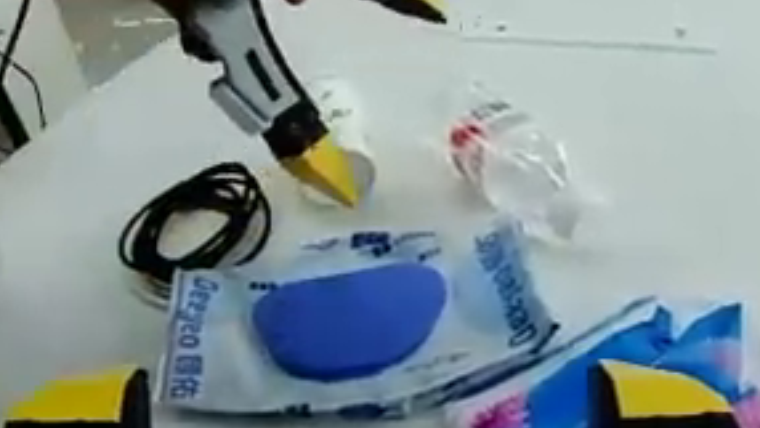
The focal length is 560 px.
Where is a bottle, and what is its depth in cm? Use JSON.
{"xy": [503, 152], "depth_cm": 33.7}
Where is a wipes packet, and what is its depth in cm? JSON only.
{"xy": [474, 325], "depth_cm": 27.4}
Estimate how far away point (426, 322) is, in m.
0.281
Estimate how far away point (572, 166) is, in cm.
37.7
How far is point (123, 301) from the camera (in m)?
0.353
